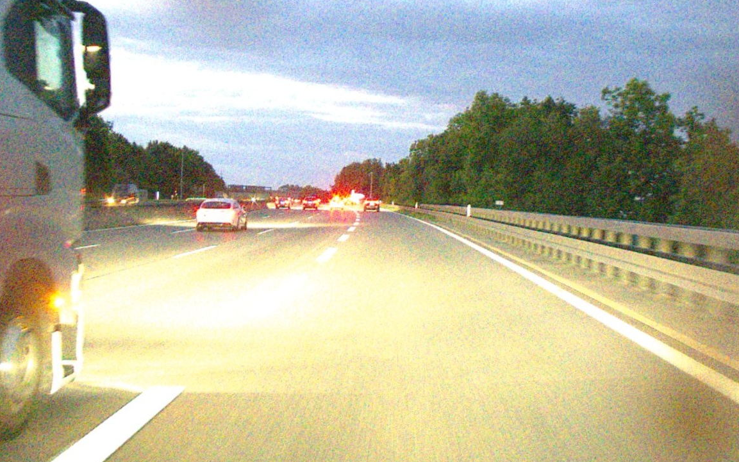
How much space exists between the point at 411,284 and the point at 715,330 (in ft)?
25.7

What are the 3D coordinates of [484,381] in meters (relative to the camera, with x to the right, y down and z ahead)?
(0.99, 1.23, 8.85)

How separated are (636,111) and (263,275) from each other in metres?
55.5

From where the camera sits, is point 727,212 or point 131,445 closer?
point 131,445

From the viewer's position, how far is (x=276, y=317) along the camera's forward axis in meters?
13.6

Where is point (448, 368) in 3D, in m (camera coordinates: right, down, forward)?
(0.73, 1.20, 9.57)

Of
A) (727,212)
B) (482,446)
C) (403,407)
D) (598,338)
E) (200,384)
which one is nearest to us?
(482,446)

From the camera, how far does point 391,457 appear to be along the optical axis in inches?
247

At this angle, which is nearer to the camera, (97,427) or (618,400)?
(97,427)

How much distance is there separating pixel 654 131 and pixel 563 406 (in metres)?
65.9

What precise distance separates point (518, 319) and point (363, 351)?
11.1 feet

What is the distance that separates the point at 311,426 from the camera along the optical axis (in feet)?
23.3

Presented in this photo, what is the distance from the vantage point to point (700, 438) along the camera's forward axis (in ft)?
21.9

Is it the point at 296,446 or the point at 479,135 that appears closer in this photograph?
the point at 296,446

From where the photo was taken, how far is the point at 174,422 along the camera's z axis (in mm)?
7234

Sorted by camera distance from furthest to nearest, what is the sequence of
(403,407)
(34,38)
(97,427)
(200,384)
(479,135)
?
1. (479,135)
2. (200,384)
3. (403,407)
4. (97,427)
5. (34,38)

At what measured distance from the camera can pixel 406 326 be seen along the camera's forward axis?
12.8 metres

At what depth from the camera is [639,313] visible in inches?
535

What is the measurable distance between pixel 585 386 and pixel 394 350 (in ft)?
8.45

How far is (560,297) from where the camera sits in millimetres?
16630

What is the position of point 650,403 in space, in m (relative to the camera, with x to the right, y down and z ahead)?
(2.15, 1.26, 7.84)

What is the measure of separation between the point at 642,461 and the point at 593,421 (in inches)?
46.0

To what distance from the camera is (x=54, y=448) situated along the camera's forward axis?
6.58m
